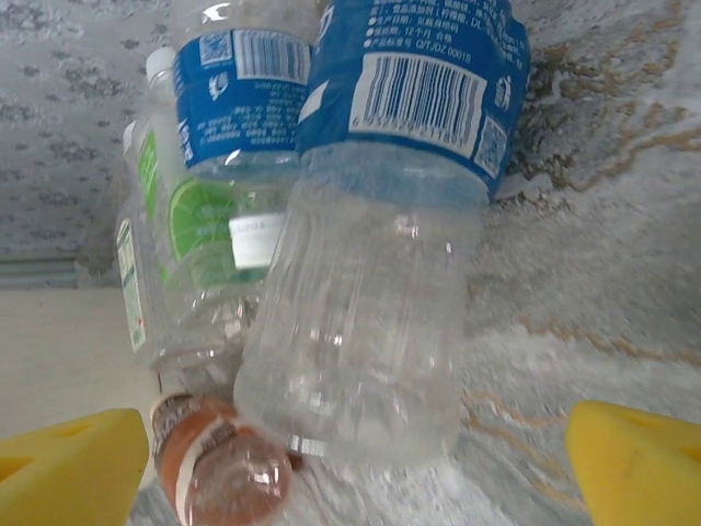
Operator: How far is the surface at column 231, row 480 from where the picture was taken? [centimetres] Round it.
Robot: 21 cm
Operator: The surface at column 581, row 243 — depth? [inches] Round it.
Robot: 5 in
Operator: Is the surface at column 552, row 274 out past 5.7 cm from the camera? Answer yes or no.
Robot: Yes
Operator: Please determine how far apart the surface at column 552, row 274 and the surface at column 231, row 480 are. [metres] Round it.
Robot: 0.18 m
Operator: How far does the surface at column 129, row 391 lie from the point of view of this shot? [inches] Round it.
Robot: 15 in
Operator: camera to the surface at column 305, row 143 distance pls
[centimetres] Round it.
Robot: 11 cm
